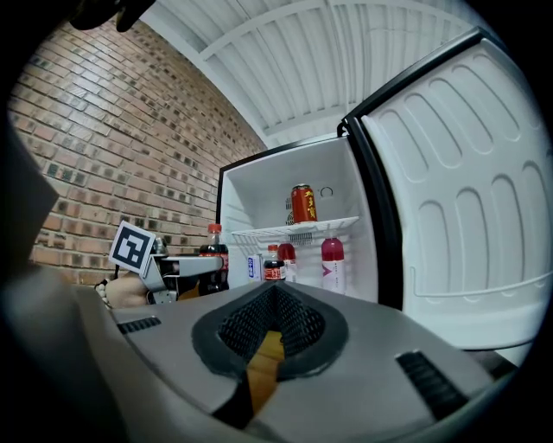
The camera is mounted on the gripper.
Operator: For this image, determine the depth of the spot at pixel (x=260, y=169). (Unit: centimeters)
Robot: I'd say 39.3 centimeters.
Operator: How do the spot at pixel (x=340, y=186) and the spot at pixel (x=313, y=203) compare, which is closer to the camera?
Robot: That's the spot at pixel (x=313, y=203).
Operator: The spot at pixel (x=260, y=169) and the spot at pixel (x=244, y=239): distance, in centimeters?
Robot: About 24.0 centimeters, straight-line.
